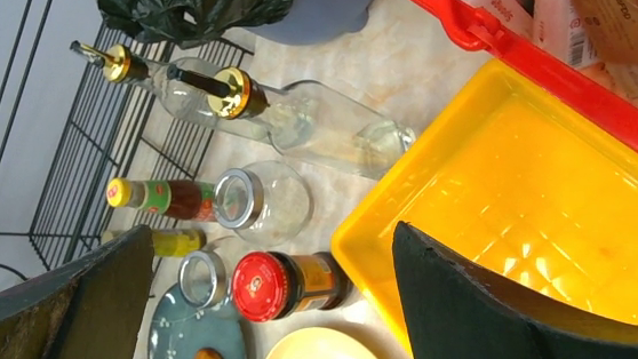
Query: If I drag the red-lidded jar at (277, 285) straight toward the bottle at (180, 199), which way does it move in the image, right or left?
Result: left
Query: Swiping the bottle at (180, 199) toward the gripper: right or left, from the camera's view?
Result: right
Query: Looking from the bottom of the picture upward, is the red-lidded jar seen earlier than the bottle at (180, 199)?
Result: yes
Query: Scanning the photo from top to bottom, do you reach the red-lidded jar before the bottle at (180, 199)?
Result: no
